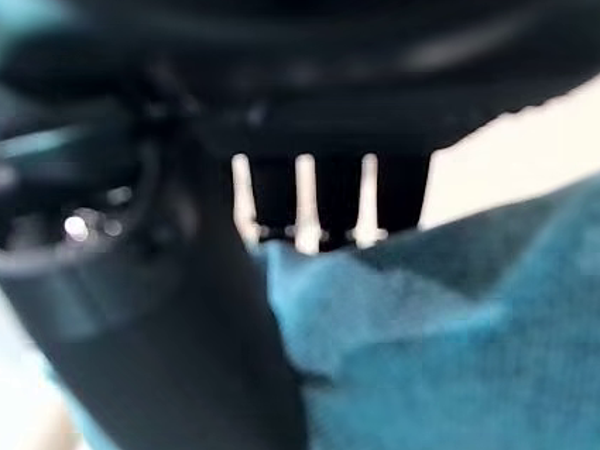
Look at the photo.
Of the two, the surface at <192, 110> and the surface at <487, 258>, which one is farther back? the surface at <487, 258>
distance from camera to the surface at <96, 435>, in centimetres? 9.5 cm
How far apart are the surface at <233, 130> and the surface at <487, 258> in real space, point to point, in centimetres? 6.5 cm
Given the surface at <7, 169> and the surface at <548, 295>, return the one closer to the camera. the surface at <7, 169>
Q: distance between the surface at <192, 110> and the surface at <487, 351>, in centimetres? 7.8 cm
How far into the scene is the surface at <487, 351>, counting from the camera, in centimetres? 9.2 cm
